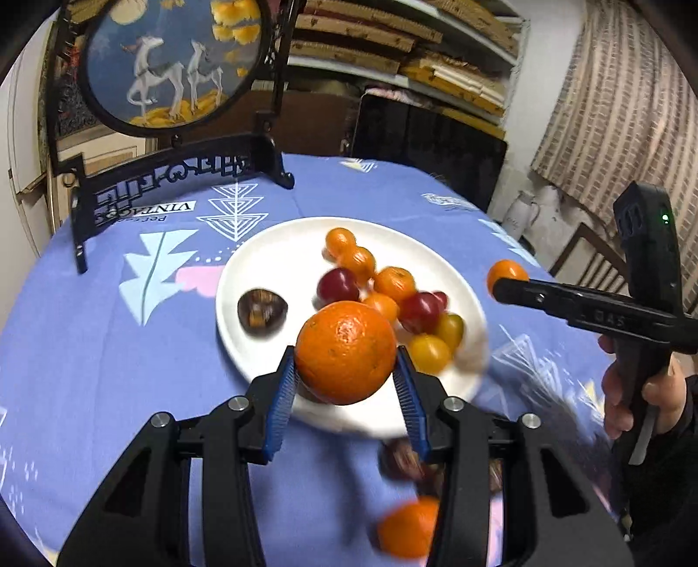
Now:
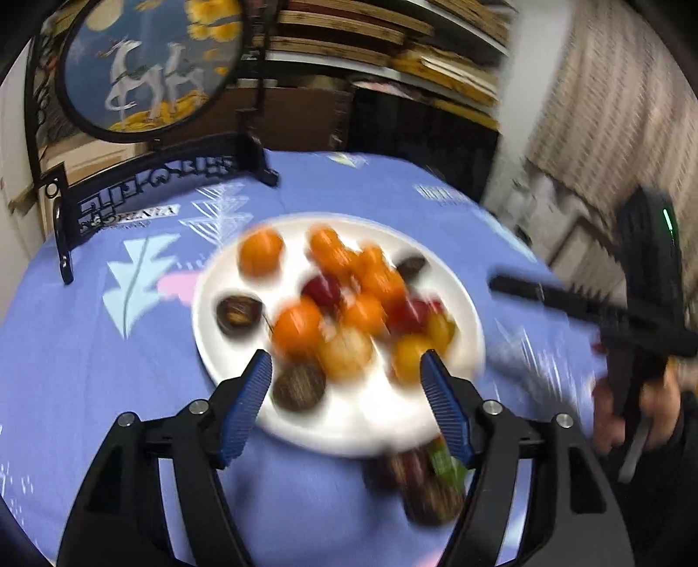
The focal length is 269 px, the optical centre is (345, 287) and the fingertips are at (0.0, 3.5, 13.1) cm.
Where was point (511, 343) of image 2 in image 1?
[514, 346]
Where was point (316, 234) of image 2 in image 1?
[334, 235]
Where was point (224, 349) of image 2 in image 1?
[245, 341]
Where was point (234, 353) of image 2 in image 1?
[255, 344]
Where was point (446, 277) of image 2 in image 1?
[456, 280]
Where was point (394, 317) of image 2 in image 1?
[408, 314]
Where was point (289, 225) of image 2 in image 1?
[306, 224]
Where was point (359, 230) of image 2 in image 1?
[373, 233]
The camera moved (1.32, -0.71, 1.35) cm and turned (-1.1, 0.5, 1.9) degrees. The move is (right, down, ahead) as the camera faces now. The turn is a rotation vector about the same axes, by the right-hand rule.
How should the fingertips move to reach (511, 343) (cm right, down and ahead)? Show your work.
Match in image 1: (514, 346)
Lens distortion: too large to triangulate
Depth by eye ≈ 26.5 cm
Right of the camera ≈ 19.3 cm
Down from the camera ≈ 6.6 cm
Offset = (right, down, depth) - fingertips = (19.3, 6.6, 26.5) - (0.0, 3.5, 13.1) = (19.3, 3.1, 13.4) cm
If I closed now, would that point be between the fingertips? no
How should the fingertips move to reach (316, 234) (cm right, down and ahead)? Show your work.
Match in image 1: (334, 235)
Lens distortion: small
With the camera's turn undone = (334, 235) rotated by (1.1, -0.5, -1.9) degrees = (330, 230)
Shift in x = 330 - 316 = 14 px
Pixels from centre = 330 - 345 = -15 px
Depth = (focal length * move right - pixels from centre * move ahead) / shift = (269 * 1.32 - (-15) * 1.35) / 14 = (355.08 - (-20.25)) / 14 = 375.33 / 14 = 26.8 cm
Right of the camera = (x - centre x) * depth / focal length = (316 - 345) * 26.8 / 269 = -2.9 cm
Down from the camera = (y - centre y) * depth / focal length = (234 - 287) * 26.8 / 269 = -5.3 cm
Offset = (right, down, depth) - fingertips = (-2.9, -5.3, 26.8) - (0.0, 3.5, 13.1) = (-2.9, -8.8, 13.7) cm
If I closed now, would that point be between the fingertips? no
